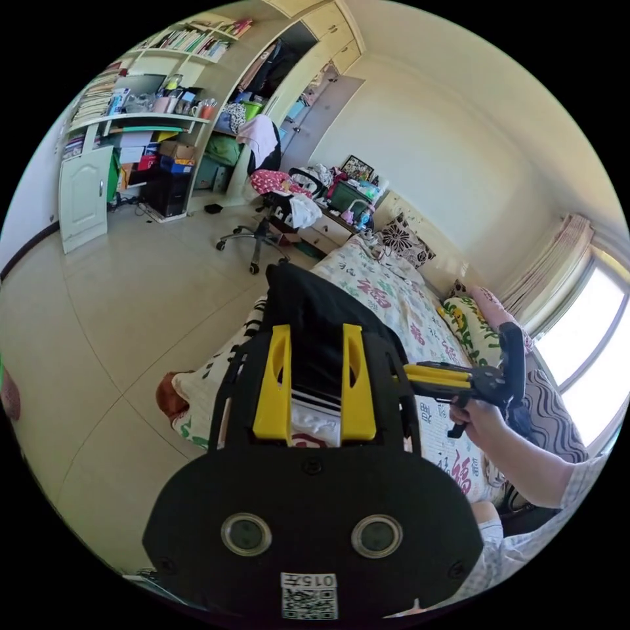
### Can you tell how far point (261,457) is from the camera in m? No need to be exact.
That's 0.05 m.

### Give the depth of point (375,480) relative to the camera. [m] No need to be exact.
0.04 m, roughly.

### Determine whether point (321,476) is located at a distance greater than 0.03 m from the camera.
Yes

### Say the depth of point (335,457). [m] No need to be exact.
It's roughly 0.05 m from the lens.

